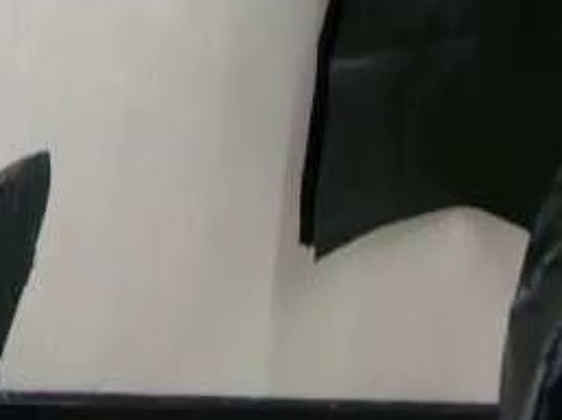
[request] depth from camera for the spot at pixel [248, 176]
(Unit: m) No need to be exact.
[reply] 0.56 m.
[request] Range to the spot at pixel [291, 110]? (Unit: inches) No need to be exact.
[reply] Maybe 22 in.
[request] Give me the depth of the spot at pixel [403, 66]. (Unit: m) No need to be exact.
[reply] Close to 0.50 m.
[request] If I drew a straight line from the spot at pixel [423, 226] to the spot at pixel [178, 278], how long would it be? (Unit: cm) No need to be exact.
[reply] ~21 cm
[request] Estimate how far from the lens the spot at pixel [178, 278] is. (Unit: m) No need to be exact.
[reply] The spot at pixel [178, 278] sits about 0.59 m away.
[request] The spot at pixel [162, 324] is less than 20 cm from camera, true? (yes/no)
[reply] no
